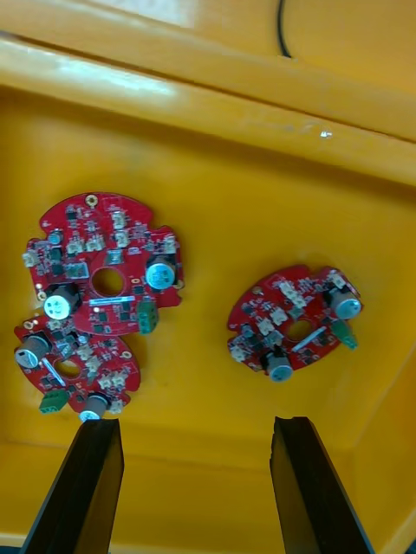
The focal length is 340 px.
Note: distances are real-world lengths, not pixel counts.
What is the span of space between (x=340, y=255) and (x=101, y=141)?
0.527 feet

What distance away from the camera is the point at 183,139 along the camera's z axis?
0.187 meters

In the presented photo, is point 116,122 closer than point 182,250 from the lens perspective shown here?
Yes

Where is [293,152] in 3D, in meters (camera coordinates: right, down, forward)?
(0.037, -0.045, 0.133)

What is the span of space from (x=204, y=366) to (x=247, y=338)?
4.6 cm

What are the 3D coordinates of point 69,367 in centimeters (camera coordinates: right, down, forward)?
(-9.5, 7.2, 24.7)

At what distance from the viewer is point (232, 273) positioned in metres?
0.222

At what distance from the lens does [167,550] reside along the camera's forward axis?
244 millimetres

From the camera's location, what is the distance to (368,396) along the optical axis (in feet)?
0.896

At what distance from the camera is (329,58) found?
0.570ft

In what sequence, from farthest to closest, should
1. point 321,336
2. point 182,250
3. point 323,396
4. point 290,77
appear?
point 323,396 > point 321,336 > point 182,250 > point 290,77

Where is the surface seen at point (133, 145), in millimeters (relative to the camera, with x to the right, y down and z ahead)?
(-37, -68, 189)

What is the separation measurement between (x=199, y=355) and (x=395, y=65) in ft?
0.695

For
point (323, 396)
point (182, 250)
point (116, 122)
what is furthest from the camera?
point (323, 396)

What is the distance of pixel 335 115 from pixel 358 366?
7.88 inches

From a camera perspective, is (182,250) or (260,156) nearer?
(260,156)

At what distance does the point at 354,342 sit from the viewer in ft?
0.739

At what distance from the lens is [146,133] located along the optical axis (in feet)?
0.611

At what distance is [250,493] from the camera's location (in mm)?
288

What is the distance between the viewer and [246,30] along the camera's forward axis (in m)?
0.168

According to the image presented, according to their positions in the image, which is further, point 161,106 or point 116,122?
point 116,122

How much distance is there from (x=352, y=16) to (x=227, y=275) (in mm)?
153

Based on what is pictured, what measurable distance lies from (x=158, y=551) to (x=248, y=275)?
0.211 metres
